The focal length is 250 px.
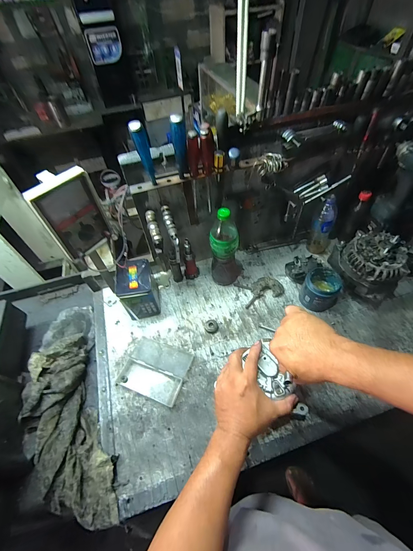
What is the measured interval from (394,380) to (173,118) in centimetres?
52.5

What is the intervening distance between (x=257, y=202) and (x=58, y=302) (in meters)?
0.740

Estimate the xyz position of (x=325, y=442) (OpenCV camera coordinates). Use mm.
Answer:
(600, 838, 1247)

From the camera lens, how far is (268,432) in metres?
0.561

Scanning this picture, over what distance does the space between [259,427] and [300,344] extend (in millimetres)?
177

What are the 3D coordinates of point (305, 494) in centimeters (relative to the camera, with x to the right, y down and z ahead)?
(45.2, 100.0, 113.1)

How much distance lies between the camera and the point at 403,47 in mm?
1389

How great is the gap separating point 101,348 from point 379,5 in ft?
8.460

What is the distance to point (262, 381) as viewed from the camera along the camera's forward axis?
0.475m

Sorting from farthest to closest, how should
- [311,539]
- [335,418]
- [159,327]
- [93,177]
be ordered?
[93,177] > [159,327] > [335,418] > [311,539]

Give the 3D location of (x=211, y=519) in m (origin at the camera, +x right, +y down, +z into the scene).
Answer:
(0.006, 0.331, 0.336)

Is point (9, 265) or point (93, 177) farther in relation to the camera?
point (93, 177)

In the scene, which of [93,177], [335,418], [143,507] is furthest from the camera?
[93,177]

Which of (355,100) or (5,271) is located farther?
(5,271)

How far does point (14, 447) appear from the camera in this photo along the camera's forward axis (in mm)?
540

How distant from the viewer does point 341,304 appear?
752 millimetres

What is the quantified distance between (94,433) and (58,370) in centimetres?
18.1

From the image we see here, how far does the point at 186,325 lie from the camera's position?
736 mm

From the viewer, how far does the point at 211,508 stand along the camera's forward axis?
0.345 meters

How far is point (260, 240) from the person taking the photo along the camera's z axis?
91.4cm

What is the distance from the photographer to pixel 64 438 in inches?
22.12

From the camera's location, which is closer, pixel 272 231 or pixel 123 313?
pixel 123 313

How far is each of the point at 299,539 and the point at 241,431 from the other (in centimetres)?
14.7
